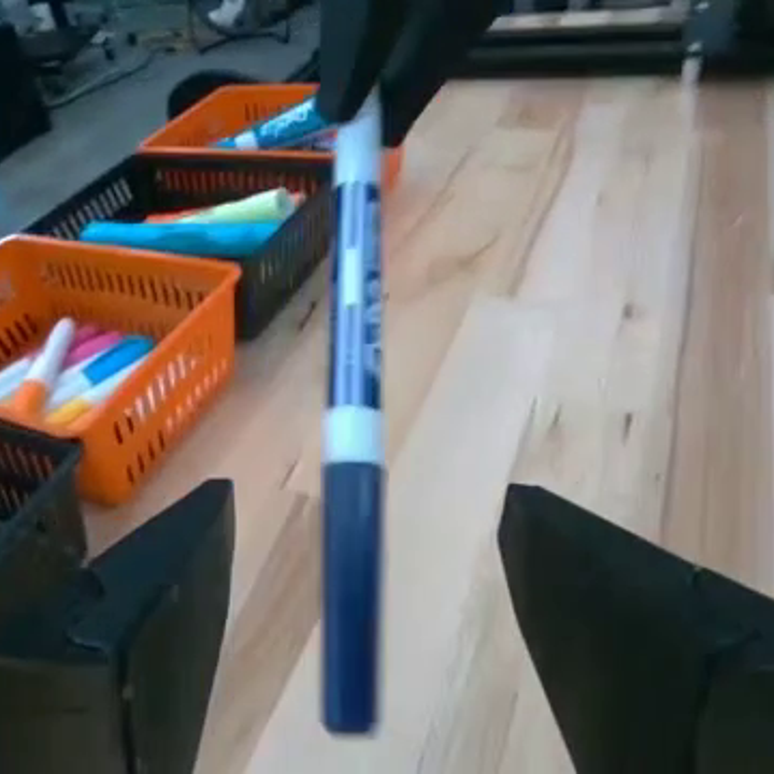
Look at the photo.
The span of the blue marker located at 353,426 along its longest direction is 12 cm.
